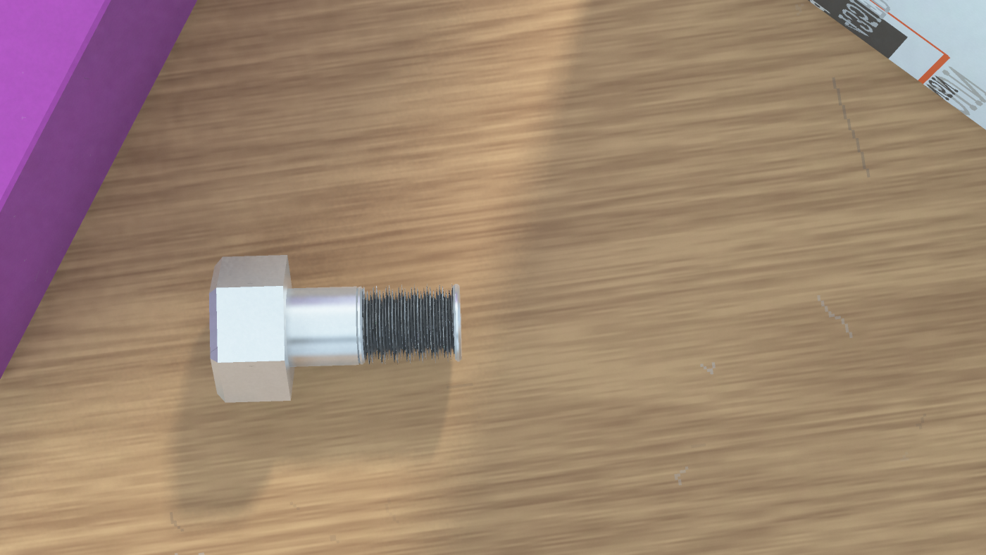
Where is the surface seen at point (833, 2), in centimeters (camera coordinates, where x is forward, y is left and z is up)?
(50.5, -6.8, 5.5)

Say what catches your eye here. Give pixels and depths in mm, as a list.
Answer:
- bolt (313, 327): 492 mm

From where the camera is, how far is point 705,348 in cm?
51.2

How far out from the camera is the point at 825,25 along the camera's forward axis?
0.518m

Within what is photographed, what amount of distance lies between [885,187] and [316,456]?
0.127 meters

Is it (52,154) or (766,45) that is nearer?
(52,154)

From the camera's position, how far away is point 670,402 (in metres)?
0.511

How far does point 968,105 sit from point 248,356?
0.498 ft

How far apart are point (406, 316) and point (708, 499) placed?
7.2cm

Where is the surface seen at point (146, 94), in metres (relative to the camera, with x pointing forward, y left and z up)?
(0.514, 0.070, 0.037)

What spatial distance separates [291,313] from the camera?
49.2 centimetres

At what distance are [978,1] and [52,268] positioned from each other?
0.191 metres

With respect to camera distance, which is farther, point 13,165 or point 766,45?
point 766,45

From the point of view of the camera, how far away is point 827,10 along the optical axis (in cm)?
51.5

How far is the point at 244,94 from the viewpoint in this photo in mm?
516

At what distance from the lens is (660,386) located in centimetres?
51.1

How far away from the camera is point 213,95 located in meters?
0.516

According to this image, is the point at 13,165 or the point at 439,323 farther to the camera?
the point at 439,323
